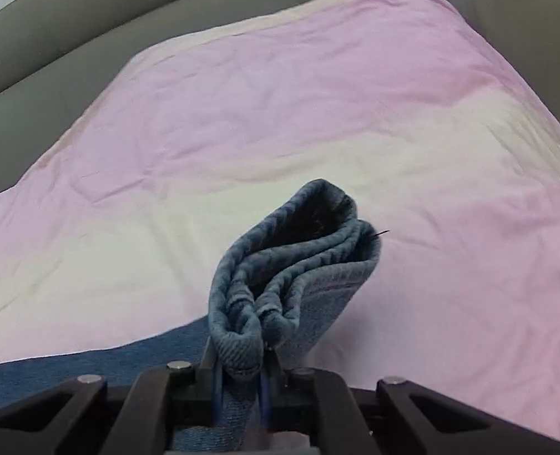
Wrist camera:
Query: Along the viewing direction, how far away is pixel (77, 426)? A rough figure will do.
Result: 67 mm
Query: Pixel (295, 34) and pixel (543, 309): which of them is farther from the lens?
Result: Pixel (295, 34)
Query: Find the depth of pixel (60, 348). A rough figure will do.
Result: 382 mm
